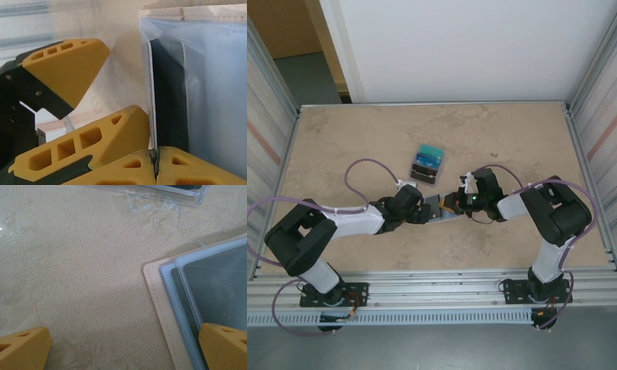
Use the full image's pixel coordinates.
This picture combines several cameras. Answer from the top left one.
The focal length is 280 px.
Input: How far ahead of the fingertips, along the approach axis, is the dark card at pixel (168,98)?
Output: Around 4.7 centimeters to go.
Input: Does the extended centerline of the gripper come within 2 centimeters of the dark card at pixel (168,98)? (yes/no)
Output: yes
